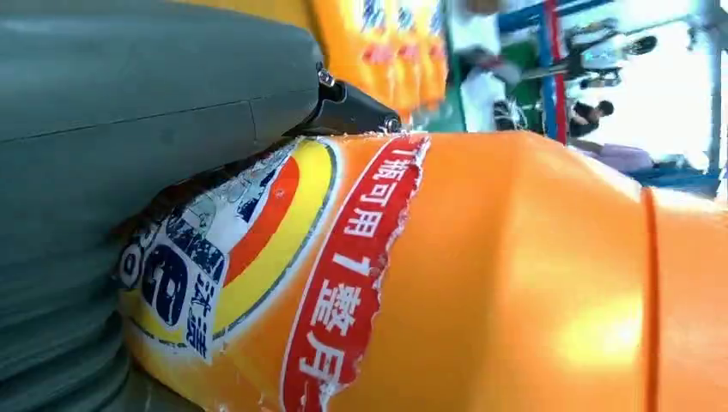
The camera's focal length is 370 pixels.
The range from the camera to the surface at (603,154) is 2.2 m.
